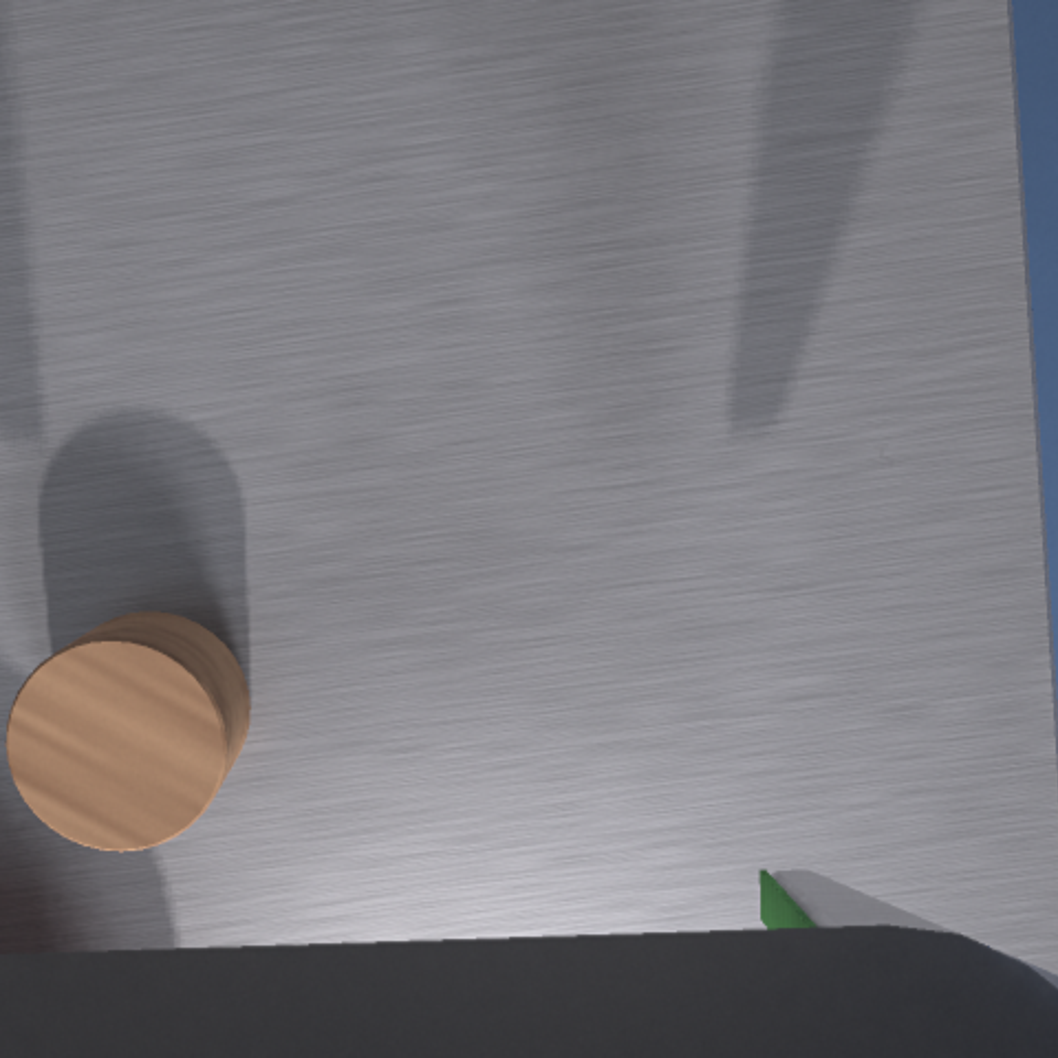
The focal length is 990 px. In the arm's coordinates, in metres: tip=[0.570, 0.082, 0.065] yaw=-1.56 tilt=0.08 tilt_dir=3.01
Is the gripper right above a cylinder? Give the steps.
Cylinder: pixel (128, 730)
Going straight down, the gripper lands at: (382, 797)
Offset right in the picture ≈ -0.037 m
Offset up in the picture ≈ 0.019 m
Picture right, in the arm's axes = (cos(yaw), sin(yaw)) = (cos(-1.56), sin(-1.56)) = (0.011, -1.000)
Picture up, in the arm's axes = (-sin(yaw), cos(yaw)) = (1.000, 0.011)
Move = offset right × picture right + offset up × picture up = -0.037 × (0.011, -1.000) + 0.019 × (1.000, 0.011) = (0.019, 0.037) m
Goal = tip + move = (0.570, 0.082) + (0.019, 0.037) = (0.589, 0.119) m
Length of the move = √(0.019² + 0.037²) = 0.042 m
Lined up (within 0.02 m)? 0.042 ≥ 0.02, so no
